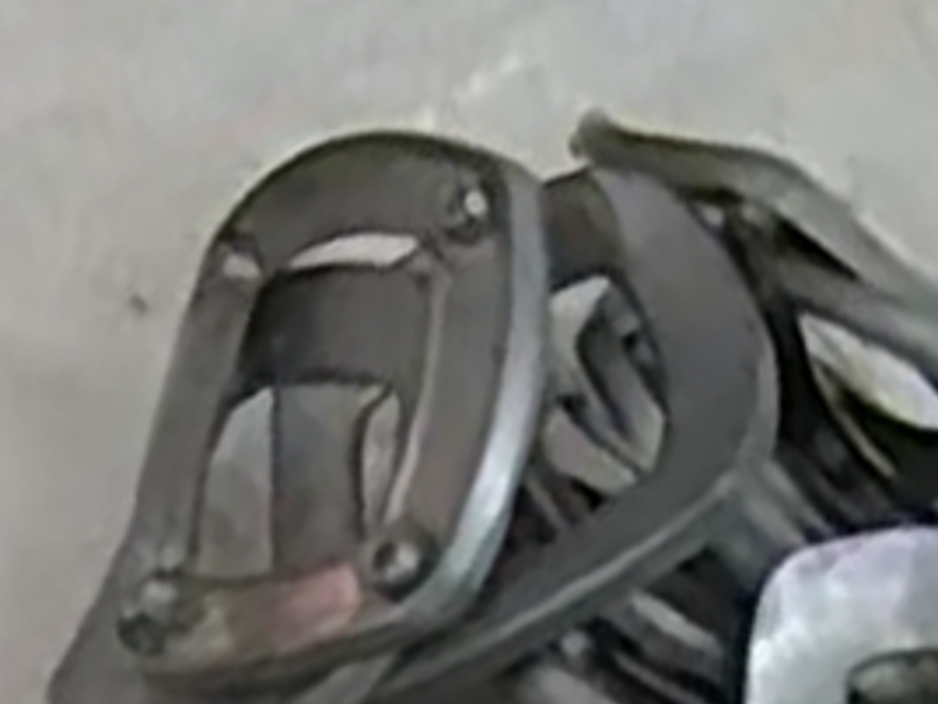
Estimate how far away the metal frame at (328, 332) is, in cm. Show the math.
Edge pixels: (422, 137), (262, 688)
True size: about 6.3 cm
Apparent size = sqrt((422 - 262)^2 + (688 - 137)^2) = 574 px
Focal length: about 2760 px
Distance = focal length * true size / apparent size = 2760 * 6.3 / 574 = 30.3 cm
